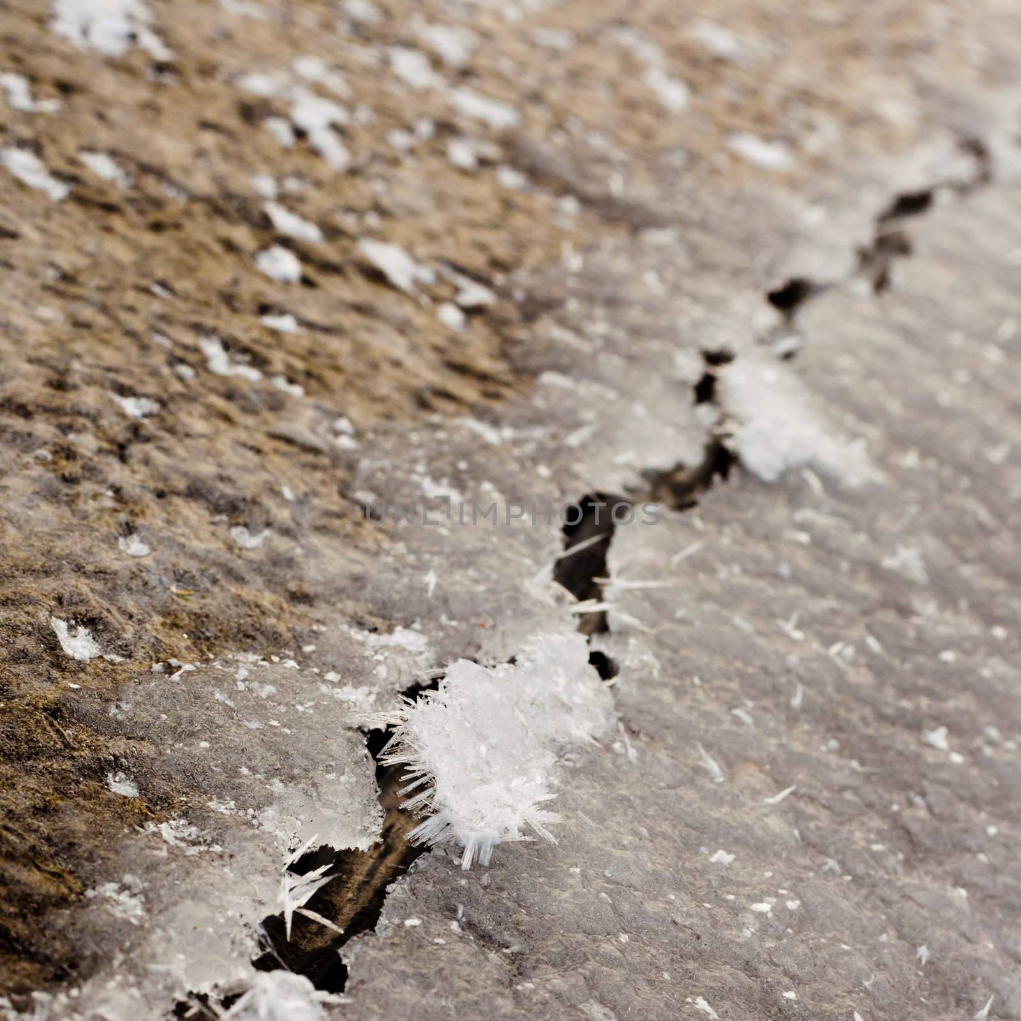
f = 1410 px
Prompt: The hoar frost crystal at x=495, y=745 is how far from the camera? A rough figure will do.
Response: 32 cm

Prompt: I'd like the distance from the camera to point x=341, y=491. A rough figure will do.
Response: 37 cm

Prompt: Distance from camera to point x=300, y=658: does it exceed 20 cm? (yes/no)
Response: yes

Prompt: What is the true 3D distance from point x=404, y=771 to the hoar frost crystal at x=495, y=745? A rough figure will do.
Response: 2 cm

